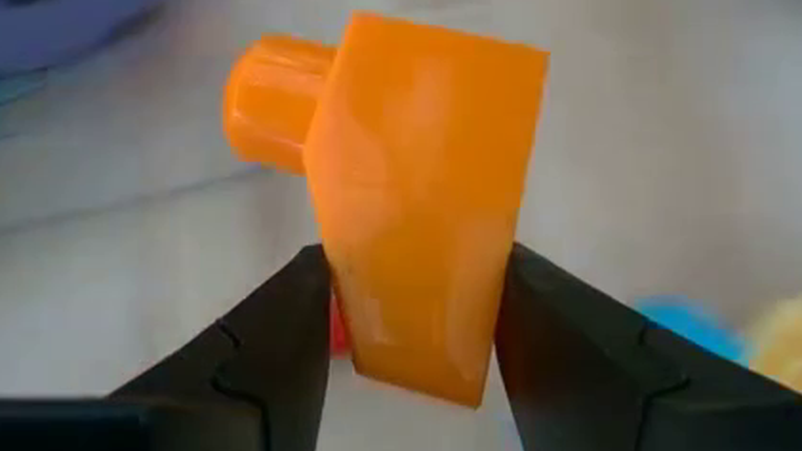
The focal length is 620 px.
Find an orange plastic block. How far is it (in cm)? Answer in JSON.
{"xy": [423, 200], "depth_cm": 9.5}
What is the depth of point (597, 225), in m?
0.187
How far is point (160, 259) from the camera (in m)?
0.206
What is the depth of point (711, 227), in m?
0.181
